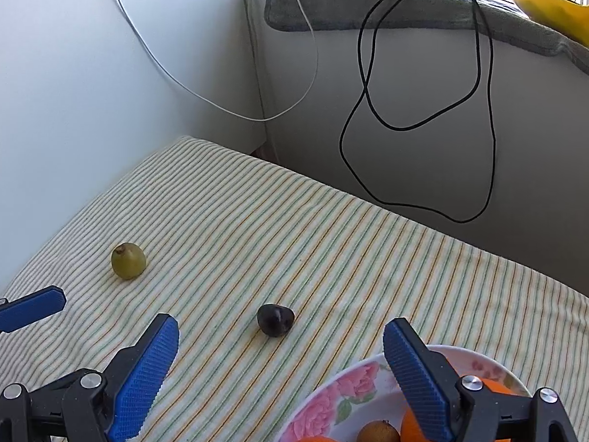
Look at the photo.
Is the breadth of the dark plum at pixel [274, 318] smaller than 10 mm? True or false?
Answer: False
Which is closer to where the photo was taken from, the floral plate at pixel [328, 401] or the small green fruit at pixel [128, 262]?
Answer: The floral plate
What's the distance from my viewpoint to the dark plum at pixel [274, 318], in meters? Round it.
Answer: 0.20 m
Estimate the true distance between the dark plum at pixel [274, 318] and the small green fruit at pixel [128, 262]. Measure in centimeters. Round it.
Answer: 15 cm
